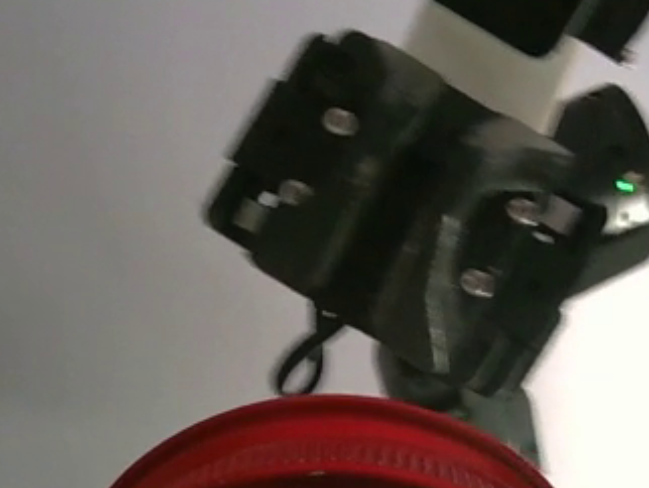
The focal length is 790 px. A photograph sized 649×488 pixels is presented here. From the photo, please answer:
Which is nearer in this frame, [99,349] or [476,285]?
[476,285]

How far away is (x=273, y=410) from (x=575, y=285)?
6.42 inches

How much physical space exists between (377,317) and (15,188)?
0.499 metres

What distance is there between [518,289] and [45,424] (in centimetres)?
57.6

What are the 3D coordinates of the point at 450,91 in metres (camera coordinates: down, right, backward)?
(-0.040, 0.034, -0.215)

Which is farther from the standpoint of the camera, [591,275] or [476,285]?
[591,275]

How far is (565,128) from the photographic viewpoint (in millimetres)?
303

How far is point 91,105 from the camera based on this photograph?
0.606 m

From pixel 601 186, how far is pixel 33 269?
0.485 meters

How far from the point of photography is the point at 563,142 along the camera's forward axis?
30.2cm

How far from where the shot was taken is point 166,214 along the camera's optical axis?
2.103 ft

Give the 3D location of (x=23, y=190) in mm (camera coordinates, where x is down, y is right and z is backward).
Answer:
(-40, -233, -620)

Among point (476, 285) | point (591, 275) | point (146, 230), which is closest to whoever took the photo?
point (476, 285)

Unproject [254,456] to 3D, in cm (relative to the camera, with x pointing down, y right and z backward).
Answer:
(2.1, -0.7, -7.7)

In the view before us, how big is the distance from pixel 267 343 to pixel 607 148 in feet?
1.446

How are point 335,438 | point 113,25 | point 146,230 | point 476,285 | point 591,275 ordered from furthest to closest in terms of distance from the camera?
1. point 146,230
2. point 113,25
3. point 591,275
4. point 476,285
5. point 335,438

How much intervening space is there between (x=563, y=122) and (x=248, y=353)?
44.1 centimetres

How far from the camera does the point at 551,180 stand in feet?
0.660

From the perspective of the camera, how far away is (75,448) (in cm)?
70.5

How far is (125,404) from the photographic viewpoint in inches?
27.38

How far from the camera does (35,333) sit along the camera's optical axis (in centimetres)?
66.2

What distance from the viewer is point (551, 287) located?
0.748 feet
